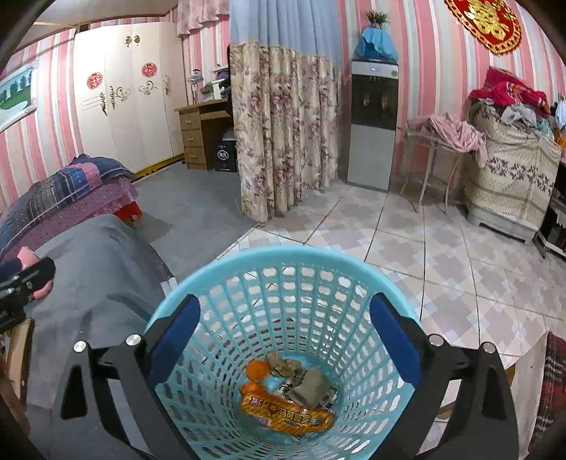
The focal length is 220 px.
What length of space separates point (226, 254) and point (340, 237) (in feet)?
1.92

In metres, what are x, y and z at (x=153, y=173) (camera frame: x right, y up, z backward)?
(-1.673, 0.754, -2.375)

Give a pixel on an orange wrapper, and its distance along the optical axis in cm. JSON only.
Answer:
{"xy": [287, 416], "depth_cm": 23.3}

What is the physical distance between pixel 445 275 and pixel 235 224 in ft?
3.86

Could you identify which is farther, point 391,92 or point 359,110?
point 359,110

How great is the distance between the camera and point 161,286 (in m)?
0.37

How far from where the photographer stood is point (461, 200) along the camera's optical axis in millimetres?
1390

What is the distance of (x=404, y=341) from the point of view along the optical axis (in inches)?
2.74

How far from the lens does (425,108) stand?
1298mm

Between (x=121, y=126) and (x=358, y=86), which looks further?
(x=121, y=126)

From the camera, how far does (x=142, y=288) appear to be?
26.8cm

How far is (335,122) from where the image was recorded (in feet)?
4.45

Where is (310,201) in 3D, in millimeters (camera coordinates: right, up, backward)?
(176, 204, -1454)

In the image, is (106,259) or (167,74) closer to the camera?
(106,259)

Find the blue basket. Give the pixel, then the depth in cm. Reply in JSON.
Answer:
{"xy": [226, 269], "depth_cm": 24.4}

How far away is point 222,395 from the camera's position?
244 millimetres

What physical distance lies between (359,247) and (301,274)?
2.812ft

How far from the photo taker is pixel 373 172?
1.55 m

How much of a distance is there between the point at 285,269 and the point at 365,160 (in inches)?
60.38
